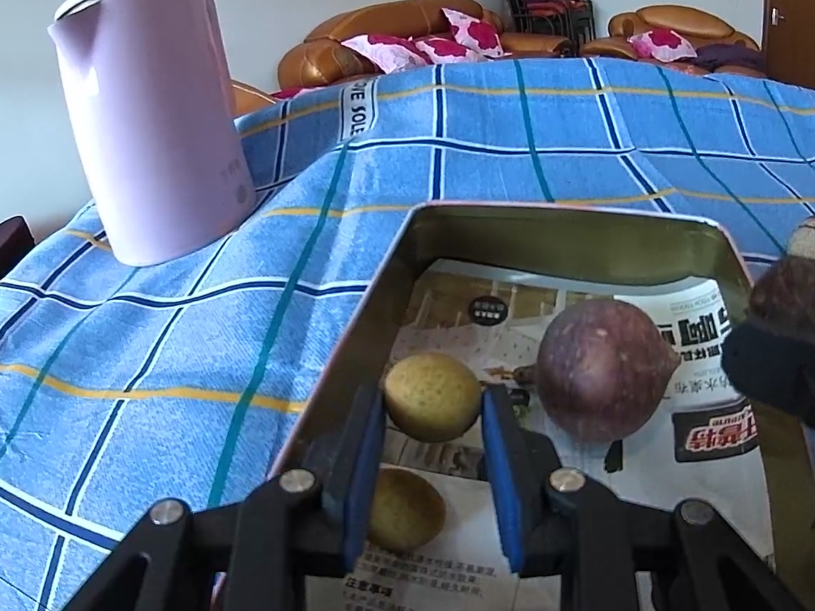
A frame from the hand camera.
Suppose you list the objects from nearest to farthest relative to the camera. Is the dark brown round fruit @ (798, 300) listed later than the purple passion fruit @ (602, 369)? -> No.
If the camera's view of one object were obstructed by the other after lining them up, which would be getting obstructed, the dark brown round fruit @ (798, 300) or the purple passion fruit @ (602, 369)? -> The purple passion fruit.
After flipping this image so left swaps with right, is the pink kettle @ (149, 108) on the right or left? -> Right.
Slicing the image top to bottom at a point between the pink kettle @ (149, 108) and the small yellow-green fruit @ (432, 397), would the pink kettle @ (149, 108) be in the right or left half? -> Left.
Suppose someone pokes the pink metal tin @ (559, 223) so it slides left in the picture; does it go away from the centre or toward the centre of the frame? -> Toward the centre.
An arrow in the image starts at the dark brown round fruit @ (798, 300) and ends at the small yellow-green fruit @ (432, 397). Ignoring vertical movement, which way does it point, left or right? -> Left.
